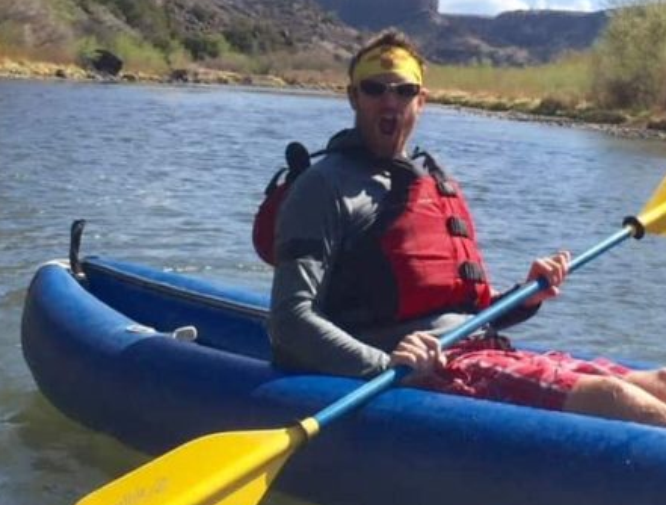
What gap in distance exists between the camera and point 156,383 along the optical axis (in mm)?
3343

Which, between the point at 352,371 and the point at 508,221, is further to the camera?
the point at 508,221

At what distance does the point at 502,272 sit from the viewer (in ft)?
23.8

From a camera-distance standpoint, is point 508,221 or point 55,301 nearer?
point 55,301

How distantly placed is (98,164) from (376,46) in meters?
9.77

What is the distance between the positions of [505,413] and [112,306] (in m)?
2.28

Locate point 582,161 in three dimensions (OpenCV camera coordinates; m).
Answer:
(3.83, -1.41, 17.62)

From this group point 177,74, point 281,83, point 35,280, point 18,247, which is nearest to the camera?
point 35,280

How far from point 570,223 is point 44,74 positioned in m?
35.1

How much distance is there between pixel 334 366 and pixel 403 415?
0.24m

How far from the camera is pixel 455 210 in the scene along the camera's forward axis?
10.5 ft

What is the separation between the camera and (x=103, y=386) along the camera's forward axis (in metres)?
3.52

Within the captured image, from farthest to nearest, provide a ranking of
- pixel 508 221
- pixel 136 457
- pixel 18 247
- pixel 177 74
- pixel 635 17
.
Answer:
pixel 177 74 → pixel 635 17 → pixel 508 221 → pixel 18 247 → pixel 136 457

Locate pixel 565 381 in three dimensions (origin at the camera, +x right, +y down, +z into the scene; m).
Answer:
(0.58, 0.32, 2.88)

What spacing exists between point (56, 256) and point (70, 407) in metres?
3.14

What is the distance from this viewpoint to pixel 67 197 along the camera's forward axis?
30.9ft

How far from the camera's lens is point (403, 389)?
294cm

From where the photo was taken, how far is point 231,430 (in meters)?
3.12

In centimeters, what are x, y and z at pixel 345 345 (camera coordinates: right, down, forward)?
(3, 24, 295)

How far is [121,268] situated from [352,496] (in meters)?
1.98

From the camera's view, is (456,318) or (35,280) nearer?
(456,318)

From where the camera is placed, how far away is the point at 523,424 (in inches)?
106

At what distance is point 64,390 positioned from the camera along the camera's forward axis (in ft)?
12.2
